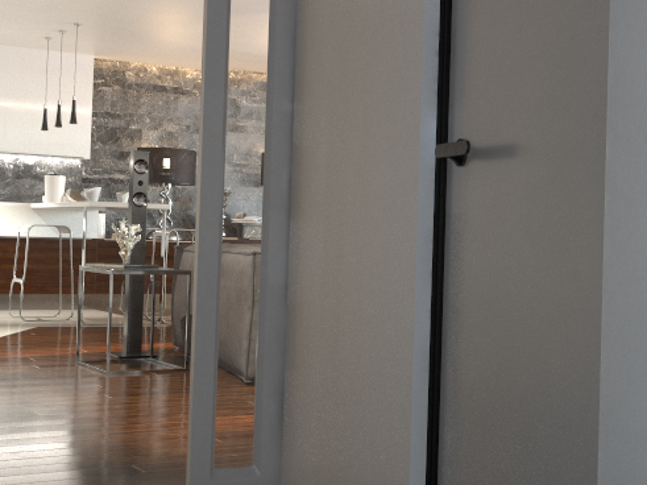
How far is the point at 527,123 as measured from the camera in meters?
2.14

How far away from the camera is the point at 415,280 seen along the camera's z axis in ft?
8.30

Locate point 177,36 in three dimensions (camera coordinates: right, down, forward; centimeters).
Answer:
(-127, -182, 1049)

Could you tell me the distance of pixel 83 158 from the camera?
1191cm

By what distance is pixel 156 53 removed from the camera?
37.9 feet

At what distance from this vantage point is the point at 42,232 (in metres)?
11.4

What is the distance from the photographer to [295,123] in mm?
3536

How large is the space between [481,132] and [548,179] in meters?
0.32

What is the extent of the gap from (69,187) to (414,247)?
395 inches

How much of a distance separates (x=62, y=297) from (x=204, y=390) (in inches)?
328

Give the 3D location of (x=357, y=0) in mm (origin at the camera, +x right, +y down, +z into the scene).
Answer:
(89, -622, 2985)

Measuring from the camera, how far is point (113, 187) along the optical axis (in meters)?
12.4

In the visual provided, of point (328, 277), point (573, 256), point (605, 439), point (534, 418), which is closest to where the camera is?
point (605, 439)

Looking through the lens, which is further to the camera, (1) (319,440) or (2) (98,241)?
(2) (98,241)

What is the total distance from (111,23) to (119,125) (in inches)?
99.5

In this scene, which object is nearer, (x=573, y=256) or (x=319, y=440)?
(x=573, y=256)

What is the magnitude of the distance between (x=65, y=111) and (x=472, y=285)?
32.6ft

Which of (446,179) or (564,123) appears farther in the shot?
(446,179)

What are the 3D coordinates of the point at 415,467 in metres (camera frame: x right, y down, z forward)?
(0.20, 0.49, 2.54)

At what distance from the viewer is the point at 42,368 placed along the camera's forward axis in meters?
6.74

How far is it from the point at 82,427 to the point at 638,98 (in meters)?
3.77

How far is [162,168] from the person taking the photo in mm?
12013

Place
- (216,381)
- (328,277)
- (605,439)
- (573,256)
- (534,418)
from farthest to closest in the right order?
(216,381) → (328,277) → (534,418) → (573,256) → (605,439)
